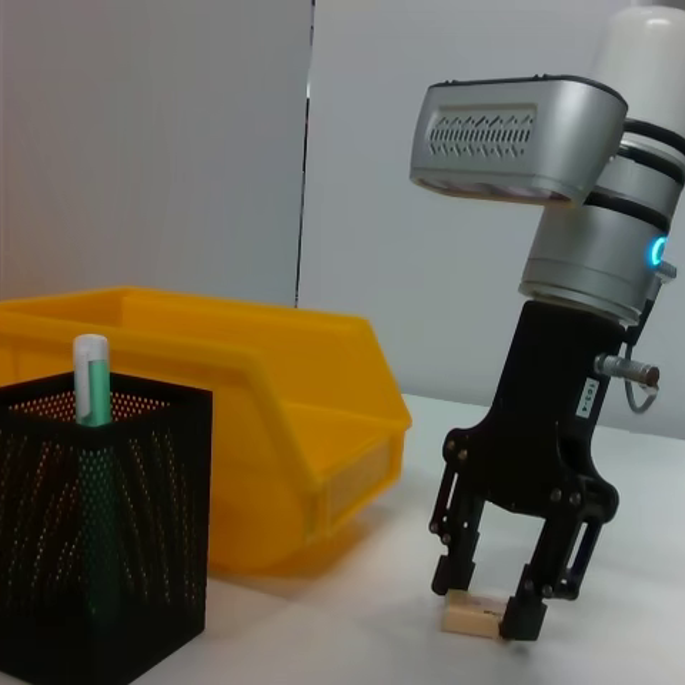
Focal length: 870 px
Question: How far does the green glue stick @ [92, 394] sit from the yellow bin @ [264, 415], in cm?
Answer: 8.0 cm

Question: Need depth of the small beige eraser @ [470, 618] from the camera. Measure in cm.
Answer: 40.1 cm

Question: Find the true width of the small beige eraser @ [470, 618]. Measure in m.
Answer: 0.019 m

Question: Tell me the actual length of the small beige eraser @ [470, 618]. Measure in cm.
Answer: 2.7 cm

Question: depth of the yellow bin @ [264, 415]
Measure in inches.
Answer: 16.4 in

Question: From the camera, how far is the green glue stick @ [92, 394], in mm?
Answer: 383 mm

